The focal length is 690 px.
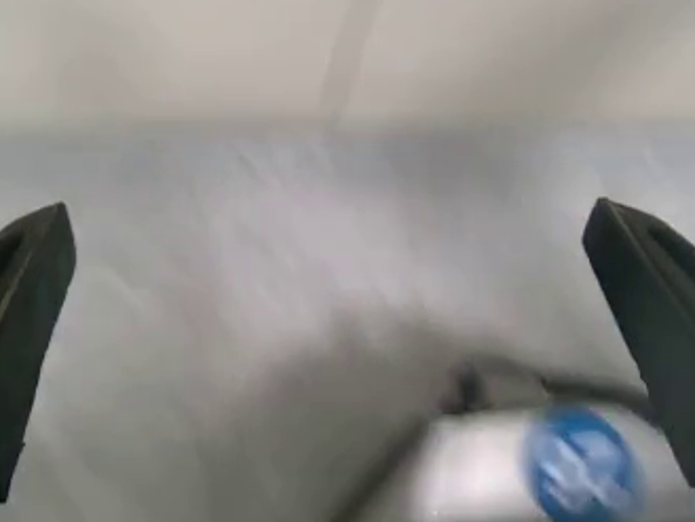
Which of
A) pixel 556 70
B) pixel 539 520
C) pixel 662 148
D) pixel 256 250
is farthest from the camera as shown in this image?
pixel 662 148

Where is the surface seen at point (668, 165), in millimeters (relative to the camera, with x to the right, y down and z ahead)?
(449, -134, 1014)

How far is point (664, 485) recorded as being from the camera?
23.82 inches

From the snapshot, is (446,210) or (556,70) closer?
(556,70)

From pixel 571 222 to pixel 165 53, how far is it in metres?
0.60

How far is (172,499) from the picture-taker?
0.77 m

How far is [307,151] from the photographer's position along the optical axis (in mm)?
903

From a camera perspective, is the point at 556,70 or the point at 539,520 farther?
the point at 556,70

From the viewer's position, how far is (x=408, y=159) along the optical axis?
0.93m

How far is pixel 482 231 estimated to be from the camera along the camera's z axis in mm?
933

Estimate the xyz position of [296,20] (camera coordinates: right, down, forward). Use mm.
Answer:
(-46, -207, 589)

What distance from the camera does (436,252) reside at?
913 millimetres

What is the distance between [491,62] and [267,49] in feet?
0.74

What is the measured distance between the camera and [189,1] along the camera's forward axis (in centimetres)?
54.8

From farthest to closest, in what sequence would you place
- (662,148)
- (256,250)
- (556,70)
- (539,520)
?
1. (662,148)
2. (256,250)
3. (556,70)
4. (539,520)

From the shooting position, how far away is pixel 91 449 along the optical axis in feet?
2.50

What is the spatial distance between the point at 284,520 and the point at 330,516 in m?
0.05

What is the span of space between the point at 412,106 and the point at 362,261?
8.63 inches

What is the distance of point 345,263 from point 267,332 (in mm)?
135

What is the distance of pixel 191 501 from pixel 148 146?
0.44 meters

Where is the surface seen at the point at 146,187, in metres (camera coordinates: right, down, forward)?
(-0.255, -0.093, 0.848)

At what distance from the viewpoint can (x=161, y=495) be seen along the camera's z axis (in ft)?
2.51

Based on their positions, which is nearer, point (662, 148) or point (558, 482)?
point (558, 482)
